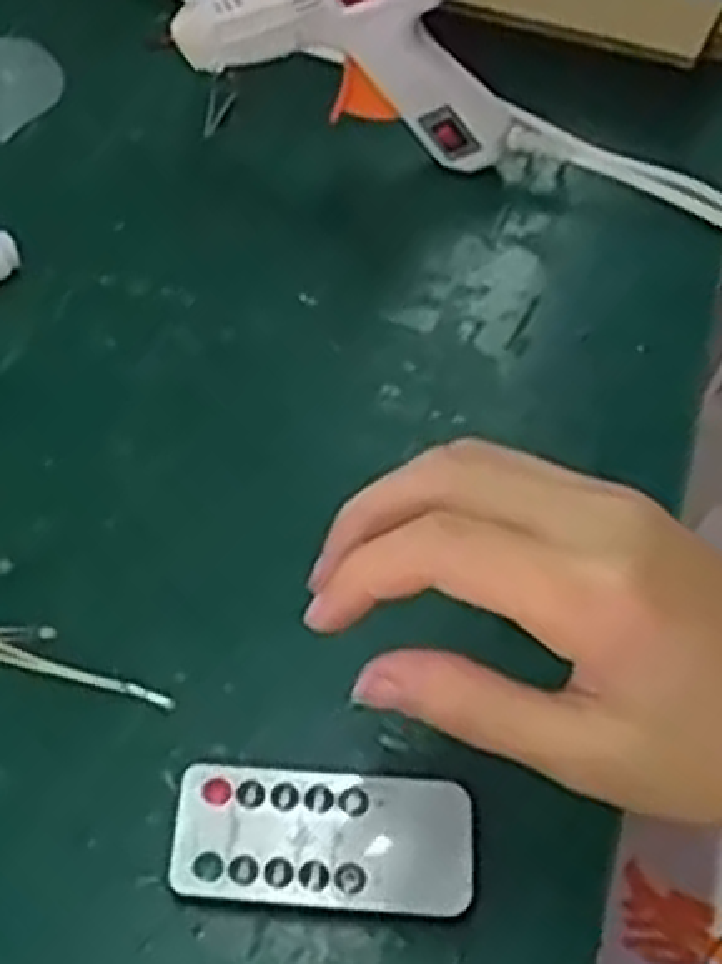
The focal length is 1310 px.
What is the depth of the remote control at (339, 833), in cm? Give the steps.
Edge pixels: (174, 829), (475, 852)
Actual size across the view ≈ 8.6 cm
Size in pixels = sqrt((475 - 174)^2 + (852 - 829)^2) = 302 px
Depth = focal length * actual size / size in pixels = 1310 * 8.6 / 302 = 37.3 cm
